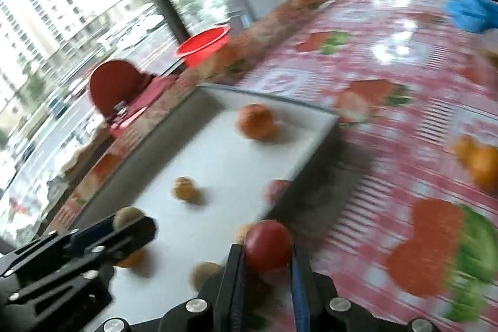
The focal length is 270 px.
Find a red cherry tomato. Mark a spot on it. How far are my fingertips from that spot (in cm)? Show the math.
Where the fingertips would meet: at (268, 260), depth ≈ 12.9 cm
Red cherry tomato: at (269, 241), depth ≈ 10.8 cm
Forward = object depth − fingertip depth = 10.8 − 12.9 = -2.1 cm
Right of the fingertips ≈ 0.0 cm
Down from the fingertips ≈ -1.4 cm
Total distance = √(forward² + right² + down²) = √((-2.1)² + 0.0² + (-1.4)²) = 2.5 cm
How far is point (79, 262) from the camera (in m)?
0.113
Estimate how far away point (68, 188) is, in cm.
121.8
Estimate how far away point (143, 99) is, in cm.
112.2
